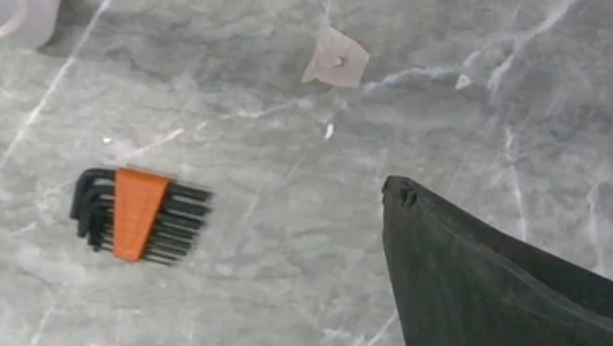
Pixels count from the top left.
The z-distance from the camera to the surface at (217, 26) is 393 mm.
Judging by eye, the surface at (144, 278) is 394 mm from the camera.
Between the surface at (144, 278) and the surface at (193, 342), the distance is 45 mm.
Checking the surface at (551, 290) against the surface at (193, 342), the one with less depth is the surface at (551, 290).
From the lens, the surface at (506, 184) is about 375 mm away.
Along the camera's viewing axis, the surface at (374, 155) is 382 mm out.
From the surface at (506, 184) to the surface at (213, 102) it is 162 mm.
Along the camera's viewing axis, the surface at (213, 102) is 392 mm out.
